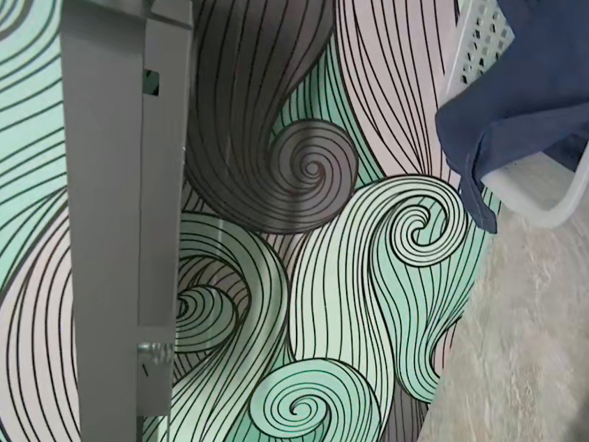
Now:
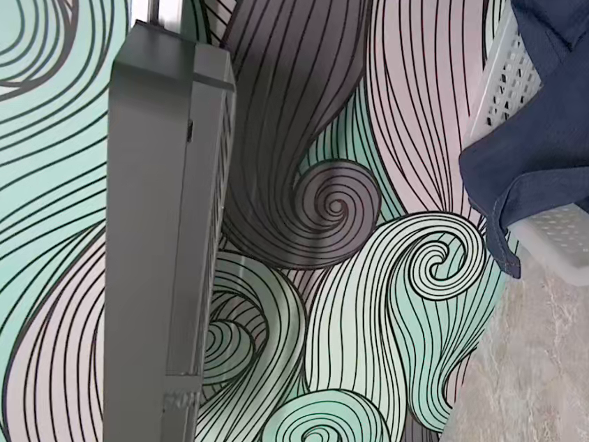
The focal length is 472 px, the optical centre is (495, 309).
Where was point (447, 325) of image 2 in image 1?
[432, 292]
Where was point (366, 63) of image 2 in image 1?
[335, 18]
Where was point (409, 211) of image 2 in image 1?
[387, 174]
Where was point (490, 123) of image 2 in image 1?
[466, 81]
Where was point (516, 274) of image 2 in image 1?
[492, 230]
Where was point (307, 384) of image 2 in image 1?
[292, 352]
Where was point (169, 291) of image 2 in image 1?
[135, 236]
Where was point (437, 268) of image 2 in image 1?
[418, 233]
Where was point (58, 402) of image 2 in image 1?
[41, 368]
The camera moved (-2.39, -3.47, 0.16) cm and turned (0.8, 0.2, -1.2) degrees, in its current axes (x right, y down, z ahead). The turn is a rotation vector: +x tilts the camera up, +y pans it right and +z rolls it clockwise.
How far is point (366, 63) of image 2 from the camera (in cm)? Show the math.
Same point in image 1: (335, 18)
Lens distortion: small, but non-square pixels can throw off triangulation
Estimated depth ≈ 43.7 cm
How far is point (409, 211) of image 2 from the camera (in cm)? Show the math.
Same point in image 1: (387, 174)
Lens distortion: small, but non-square pixels can throw off triangulation
Estimated depth ≈ 54.1 cm
